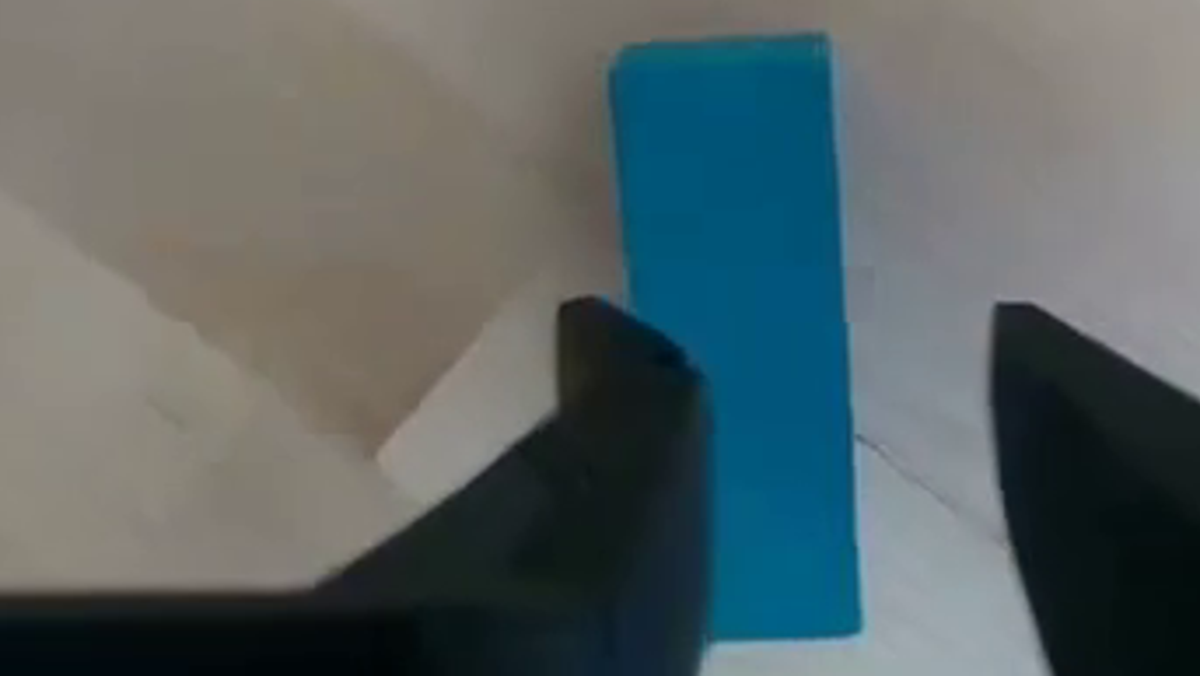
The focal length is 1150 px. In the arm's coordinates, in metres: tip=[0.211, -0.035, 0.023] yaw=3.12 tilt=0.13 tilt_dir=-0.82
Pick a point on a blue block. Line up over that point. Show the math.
Blue block: pixel (729, 169)
Going straight down, the gripper lands at: (870, 254)
Offset right in the picture ≈ -0.013 m
Offset up in the picture ≈ 0.019 m
Picture right, in the arm's axes = (cos(yaw), sin(yaw)) = (cos(3.12), sin(3.12)) = (-1.000, 0.022)
Picture up, in the arm's axes = (-sin(yaw), cos(yaw)) = (-0.022, -1.000)
Move = offset right × picture right + offset up × picture up = -0.013 × (-1.000, 0.022) + 0.019 × (-0.022, -1.000) = (0.013, -0.019) m
New position = tip + move = (0.211, -0.035) + (0.013, -0.019) = (0.224, -0.054) m
Length of the move = √(0.013² + (-0.019)²) = 0.023 m
Already lined up (within 0.02 m)? 0.023 ≥ 0.02, so no
